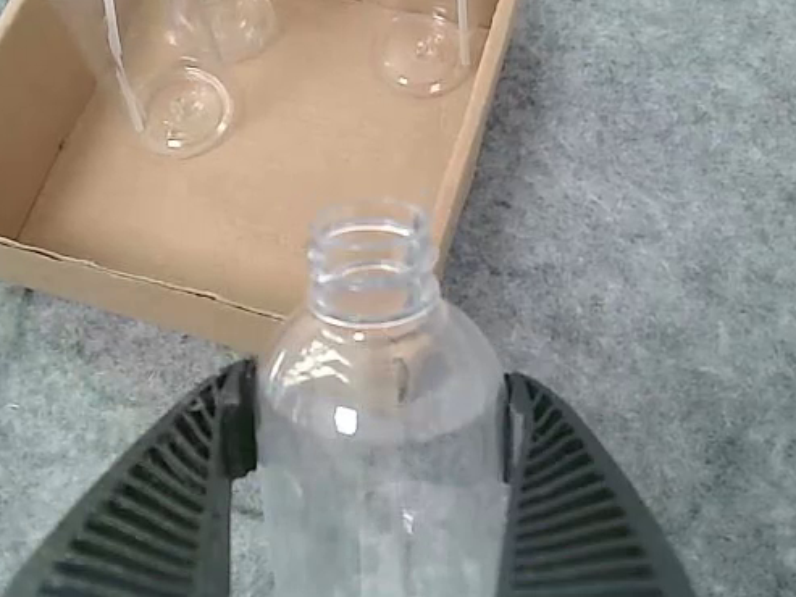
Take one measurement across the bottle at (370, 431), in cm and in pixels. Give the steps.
Physical size ≈ 4.4 cm
Edges: (257, 435), (501, 428)
Size in pixels = √((501 − 257)² + (435 − 428)²) = 244 px
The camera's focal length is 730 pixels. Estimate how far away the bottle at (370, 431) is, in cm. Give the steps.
Depth = focal length × physical size ÷ size in pixels = 730 × 4.4 ÷ 244 = 13.2 cm
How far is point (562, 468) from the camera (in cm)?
10.8
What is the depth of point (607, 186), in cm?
26.3
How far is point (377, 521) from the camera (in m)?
0.134
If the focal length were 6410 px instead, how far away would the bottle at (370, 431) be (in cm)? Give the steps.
Depth = focal length × physical size ÷ size in pixels = 6410 × 4.4 ÷ 244 = 115.6 cm
